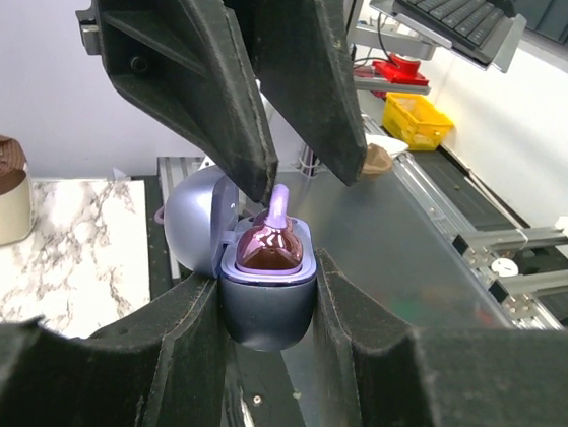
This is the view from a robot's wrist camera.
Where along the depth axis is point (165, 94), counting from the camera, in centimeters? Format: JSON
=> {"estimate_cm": 14}
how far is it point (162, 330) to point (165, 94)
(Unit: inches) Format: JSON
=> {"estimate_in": 3}
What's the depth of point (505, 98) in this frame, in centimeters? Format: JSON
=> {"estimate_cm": 237}
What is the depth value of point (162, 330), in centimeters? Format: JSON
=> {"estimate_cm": 8}
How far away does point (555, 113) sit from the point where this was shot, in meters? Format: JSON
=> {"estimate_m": 2.10}
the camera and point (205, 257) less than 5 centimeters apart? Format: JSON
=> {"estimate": false}
